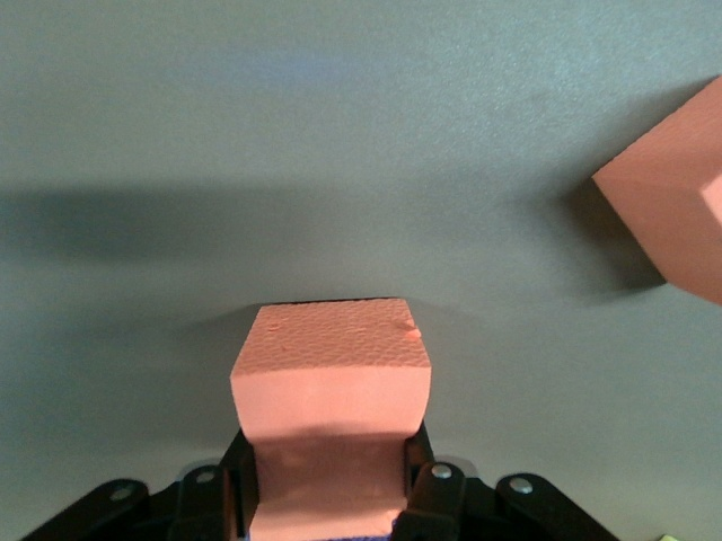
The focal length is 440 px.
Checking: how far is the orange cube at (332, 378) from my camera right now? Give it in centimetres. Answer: About 12.4 centimeters
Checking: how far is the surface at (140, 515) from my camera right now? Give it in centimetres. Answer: About 10.4 centimeters
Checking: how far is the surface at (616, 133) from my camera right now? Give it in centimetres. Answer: About 16.9 centimeters
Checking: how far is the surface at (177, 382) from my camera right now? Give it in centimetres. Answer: About 19.8 centimeters
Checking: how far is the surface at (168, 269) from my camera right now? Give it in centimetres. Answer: About 18.4 centimeters
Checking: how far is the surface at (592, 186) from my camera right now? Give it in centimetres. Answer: About 17.5 centimeters
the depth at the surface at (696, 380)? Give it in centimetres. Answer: About 20.1 centimeters
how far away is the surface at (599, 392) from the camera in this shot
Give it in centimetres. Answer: About 20.2 centimeters
